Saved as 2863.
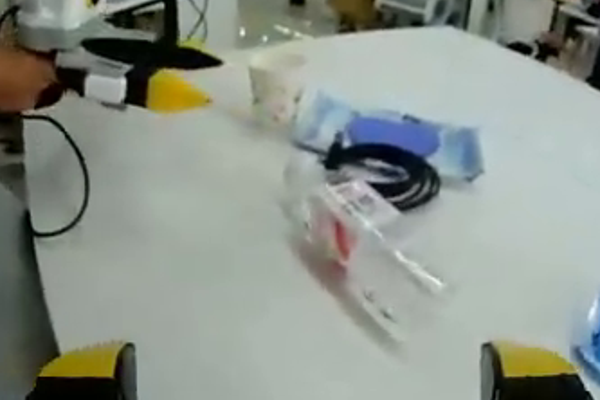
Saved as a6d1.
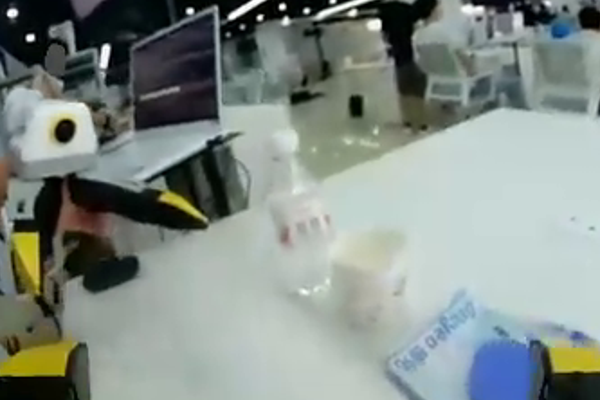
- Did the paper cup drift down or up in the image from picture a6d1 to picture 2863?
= up
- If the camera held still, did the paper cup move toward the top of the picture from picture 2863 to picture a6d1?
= no
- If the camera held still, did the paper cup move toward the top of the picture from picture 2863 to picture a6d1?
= no
